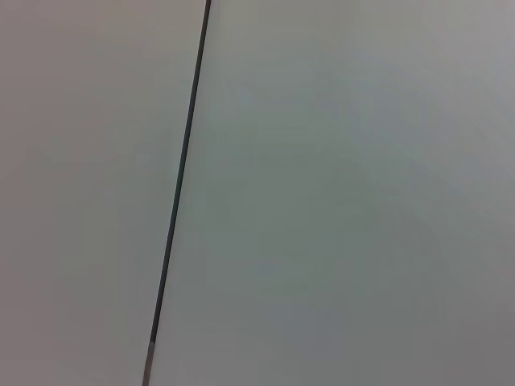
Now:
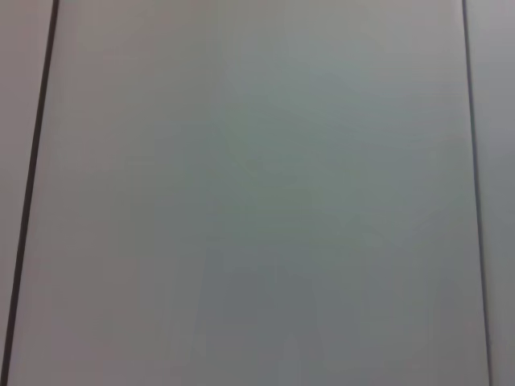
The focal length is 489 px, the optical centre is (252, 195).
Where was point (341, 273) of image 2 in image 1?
[463, 224]
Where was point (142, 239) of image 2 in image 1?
[275, 178]
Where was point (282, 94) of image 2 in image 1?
[414, 51]
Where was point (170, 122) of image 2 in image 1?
[306, 78]
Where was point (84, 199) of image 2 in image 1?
[231, 141]
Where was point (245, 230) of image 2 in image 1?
[369, 177]
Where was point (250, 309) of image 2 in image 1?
[369, 248]
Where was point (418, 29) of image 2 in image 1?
out of view
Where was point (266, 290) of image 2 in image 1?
[385, 233]
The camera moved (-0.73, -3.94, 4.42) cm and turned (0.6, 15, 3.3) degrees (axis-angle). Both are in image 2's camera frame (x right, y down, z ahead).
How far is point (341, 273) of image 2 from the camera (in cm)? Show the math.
Match in image 1: (463, 224)
Lens distortion: small
Corrected for the turn = (463, 224) rotated by (-0.6, -15, -3.3) degrees = (325, 219)
Shift in y = 219 - 273 = -54 px
Pixels from centre = 219 - 195 = 24 px
Depth = (focal length · move down - pixels from centre · move ahead) / shift = (489 · (-3.94) - 24 · 4.42) / (-54) = (-1926.66 - 106.08) / (-54) = -2032.74 / (-54) = 37.6 cm
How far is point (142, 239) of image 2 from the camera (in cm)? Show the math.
Match in image 1: (275, 178)
Lens distortion: small
Corrected for the turn = (275, 178) rotated by (-0.6, -15, -3.3) degrees = (144, 185)
Shift in y = 185 - 239 = -54 px
Pixels from centre = 185 - 195 = -10 px
Depth = (focal length · move down - pixels from centre · move ahead) / shift = (489 · (-3.94) - (-10) · 4.42) / (-54) = (-1926.66 - (-44.2)) / (-54) = -1882.46 / (-54) = 34.9 cm
